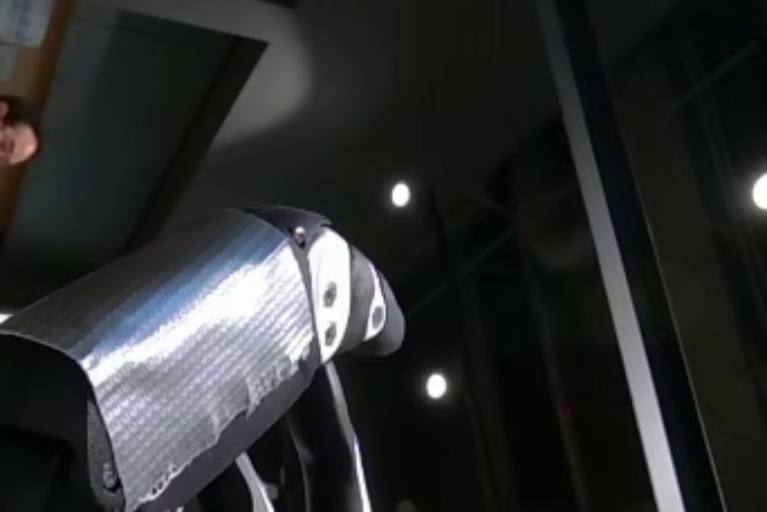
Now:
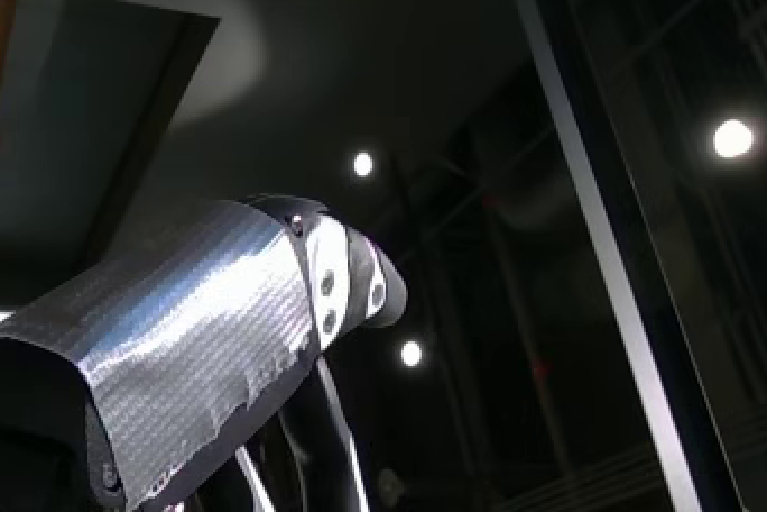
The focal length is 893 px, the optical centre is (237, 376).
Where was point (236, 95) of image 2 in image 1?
[280, 118]
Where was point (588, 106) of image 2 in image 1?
[608, 143]
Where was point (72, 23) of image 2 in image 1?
[124, 40]
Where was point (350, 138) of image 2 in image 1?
[390, 168]
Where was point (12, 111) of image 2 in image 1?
[59, 120]
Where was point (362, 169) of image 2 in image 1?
[399, 199]
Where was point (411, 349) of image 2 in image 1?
[436, 381]
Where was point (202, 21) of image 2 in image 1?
[251, 44]
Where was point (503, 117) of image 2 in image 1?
[544, 157]
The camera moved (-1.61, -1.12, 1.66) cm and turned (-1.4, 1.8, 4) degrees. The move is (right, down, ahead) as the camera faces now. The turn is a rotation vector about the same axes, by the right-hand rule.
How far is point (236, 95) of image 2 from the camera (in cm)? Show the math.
In image 1: (280, 118)
Lens distortion: small
With the camera's turn undone = (280, 118) rotated by (1.4, -1.8, -4) degrees = (233, 93)
Shift in x = 233 - 236 = -3 px, too small to triangulate
Depth by eye ~ 412.3 cm
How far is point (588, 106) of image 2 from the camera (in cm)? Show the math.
In image 1: (608, 143)
Lens distortion: small
With the camera's turn undone = (608, 143) rotated by (1.4, -1.8, -4) degrees = (560, 98)
Shift in x = 560 - 588 = -28 px
Pixels from centre = 560 - 237 = 323 px
Depth = (focal length * move right - pixels from centre * move ahead) / shift = (893 * (-1.61) - 323 * 1.66) / (-28) = (-1437.73 - 536.18) / (-28) = -1973.91 / (-28) = 70.5 cm
